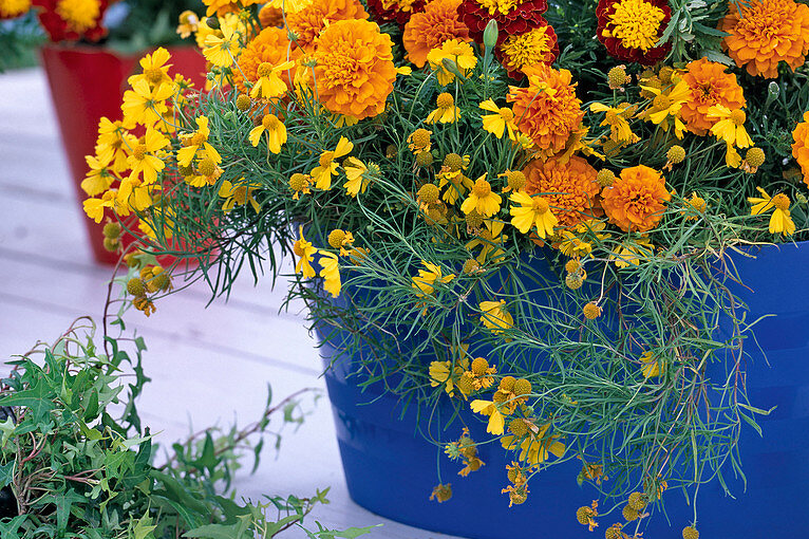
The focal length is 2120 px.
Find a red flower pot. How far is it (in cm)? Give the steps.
Location: (94, 101)
Endpoints: (94, 259), (113, 50)
Size in the image = √((113 - 94)² + (259 - 50)²) = 210 px
Actual size ≈ 16.0 cm
Distance = focal length × actual size / size in the image = 2120 × 16.0 / 210 = 161.5 cm
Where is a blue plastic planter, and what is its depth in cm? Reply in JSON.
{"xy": [775, 464], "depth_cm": 111.4}
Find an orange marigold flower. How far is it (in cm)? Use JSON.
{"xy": [768, 34], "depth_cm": 107.3}
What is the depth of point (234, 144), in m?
1.095
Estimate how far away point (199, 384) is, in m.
1.382
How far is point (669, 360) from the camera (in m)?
1.040
